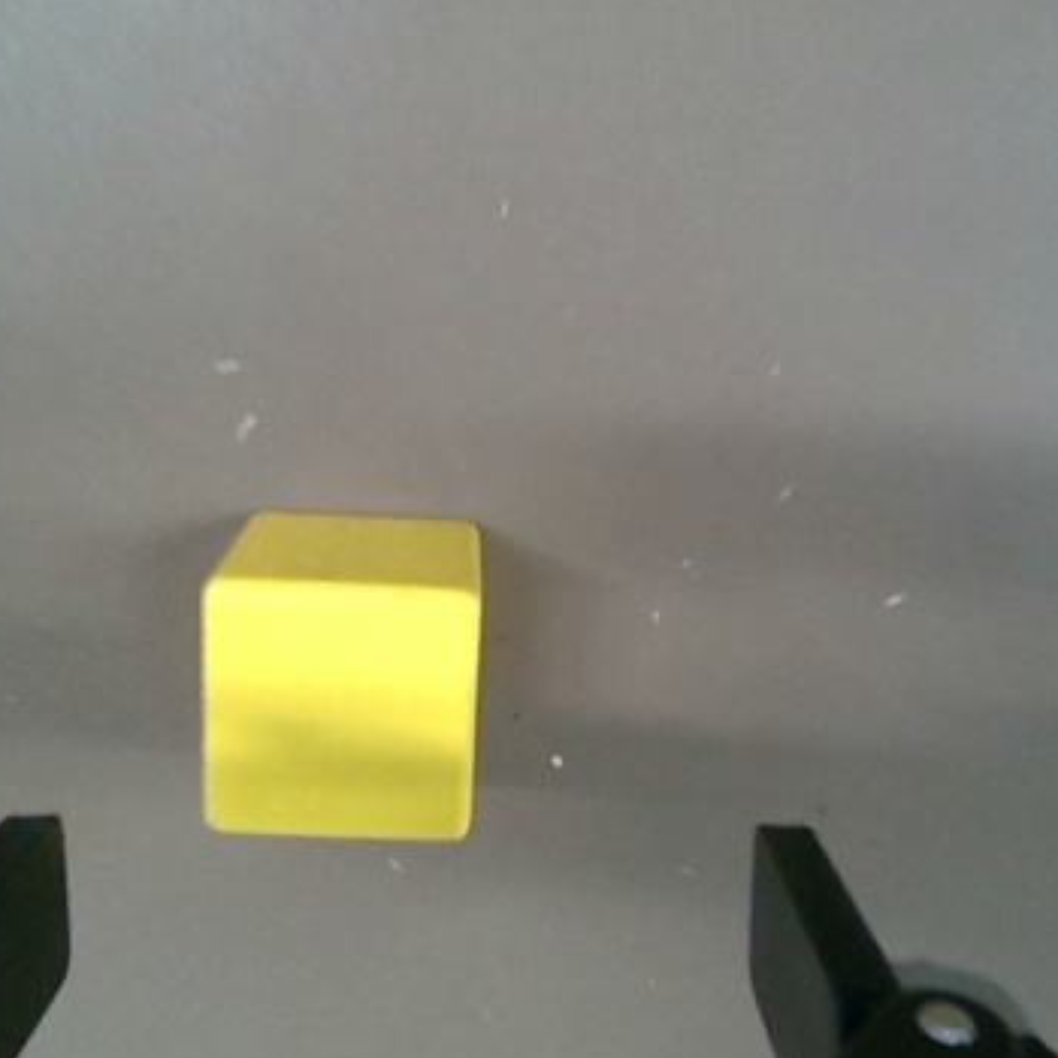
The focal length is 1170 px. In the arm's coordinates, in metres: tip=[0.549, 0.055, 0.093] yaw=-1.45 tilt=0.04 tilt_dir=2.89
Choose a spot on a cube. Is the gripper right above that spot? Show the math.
Cube: pixel (346, 675)
Where the gripper would land: (435, 744)
Error right in the picture ≈ -0.015 m
Error up in the picture ≈ 0.013 m
Picture right, in the arm's axes = (cos(yaw), sin(yaw)) = (cos(-1.45), sin(-1.45)) = (0.121, -0.993)
Picture up, in the arm's axes = (-sin(yaw), cos(yaw)) = (0.993, 0.121)
Move = error right · picture right + error up · picture up = -0.015 · (0.121, -0.993) + 0.013 · (0.993, 0.121) = (0.011, 0.016) m
Goal = tip + move = (0.549, 0.055) + (0.011, 0.016) = (0.560, 0.071) m
Length of the move = √(0.011² + 0.016²) = 0.019 m
Lined up (within 0.02 m)? 0.019 < 0.02, so yes
